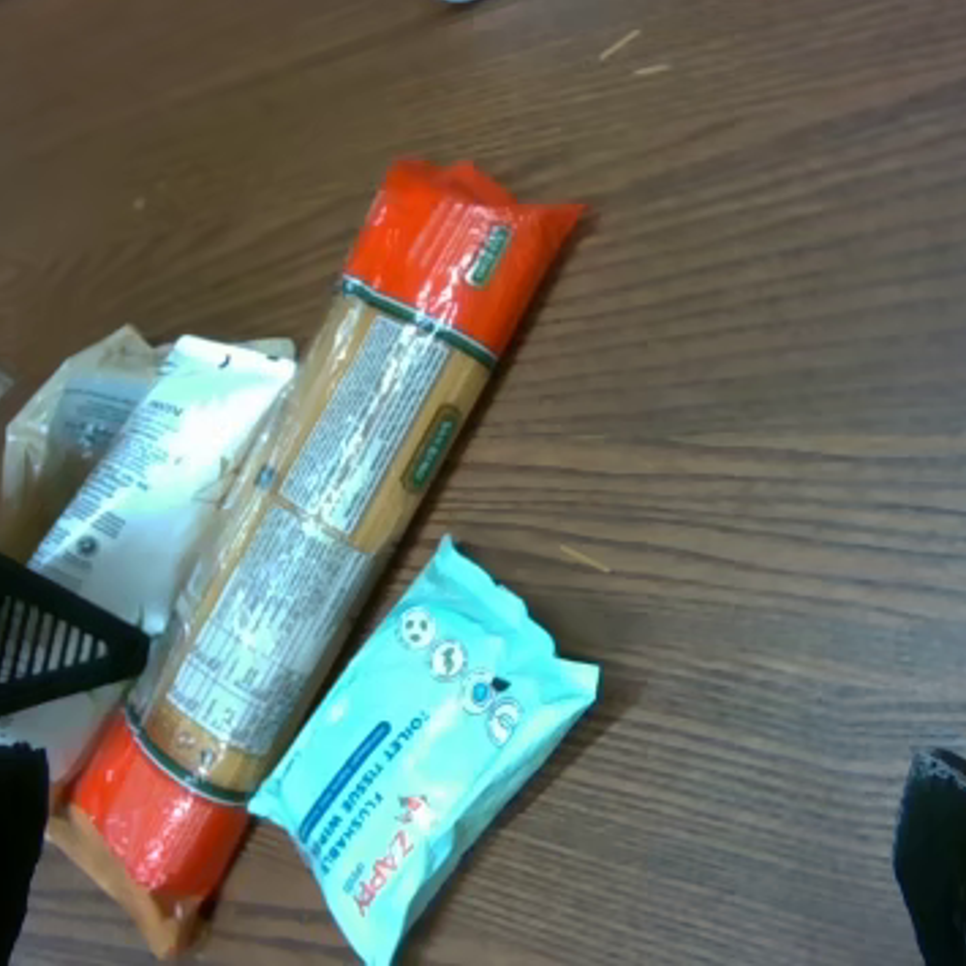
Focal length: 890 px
Suppose you stand behind the camera facing the same way. Which shoulder, left or right, is the tube closer to?
A) left B) right
A
If the robot shifts sideways to the camera's left, does it go away from or toward the pack?
A) toward B) away from
A
If the tube were shoved straight toward the wipes, which way would it slide in the camera's view, right or left?
A) left B) right
B
With the camera held level facing south, which way from centre lies the pack, east or west?
A) east B) west
A
